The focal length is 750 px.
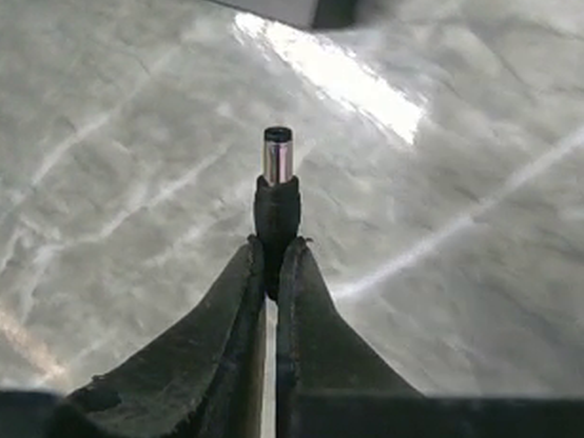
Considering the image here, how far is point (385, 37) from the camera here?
178 mm

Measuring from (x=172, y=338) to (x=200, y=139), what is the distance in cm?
11.8

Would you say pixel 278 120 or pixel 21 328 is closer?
pixel 278 120

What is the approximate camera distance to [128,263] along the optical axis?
231mm

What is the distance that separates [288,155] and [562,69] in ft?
0.223

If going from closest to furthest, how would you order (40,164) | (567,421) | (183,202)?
1. (567,421)
2. (183,202)
3. (40,164)

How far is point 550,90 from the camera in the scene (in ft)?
0.538

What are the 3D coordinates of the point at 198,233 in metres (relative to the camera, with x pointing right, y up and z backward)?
(-0.027, -0.004, -0.216)

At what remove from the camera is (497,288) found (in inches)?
7.11

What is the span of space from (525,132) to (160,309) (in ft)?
0.395

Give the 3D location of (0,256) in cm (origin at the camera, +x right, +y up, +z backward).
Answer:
(-9.9, -1.2, -25.5)

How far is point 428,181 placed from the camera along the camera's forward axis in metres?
0.182

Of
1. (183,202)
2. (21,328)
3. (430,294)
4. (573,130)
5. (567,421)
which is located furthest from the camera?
(21,328)

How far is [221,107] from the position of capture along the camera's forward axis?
203mm

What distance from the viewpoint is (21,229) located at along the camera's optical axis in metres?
0.248

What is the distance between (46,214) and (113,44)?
6.2cm

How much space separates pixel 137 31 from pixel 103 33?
0.040ft

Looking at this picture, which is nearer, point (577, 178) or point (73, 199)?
point (577, 178)

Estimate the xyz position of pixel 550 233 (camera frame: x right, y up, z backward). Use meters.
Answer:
(0.059, -0.003, -0.172)

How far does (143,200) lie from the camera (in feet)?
0.729

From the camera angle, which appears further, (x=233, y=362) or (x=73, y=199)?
(x=73, y=199)

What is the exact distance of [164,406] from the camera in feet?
0.242

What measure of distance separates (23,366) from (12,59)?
0.105 metres
